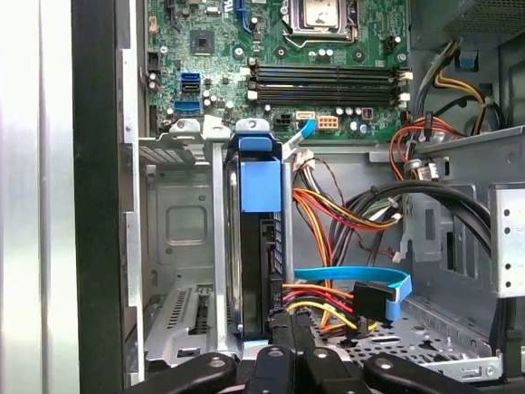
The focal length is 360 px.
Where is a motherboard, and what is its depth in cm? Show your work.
Location: (285, 46)
Edge pixels: (147, 54), (406, 54)
Size in the image = 406 - 147 = 259 px
Actual size ≈ 24.6 cm
Distance from the camera = focal length × actual size / size in the image = 360 × 24.6 / 259 = 34.2 cm
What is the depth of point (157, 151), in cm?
23.4
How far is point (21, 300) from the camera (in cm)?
32.2
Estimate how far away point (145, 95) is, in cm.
31.9
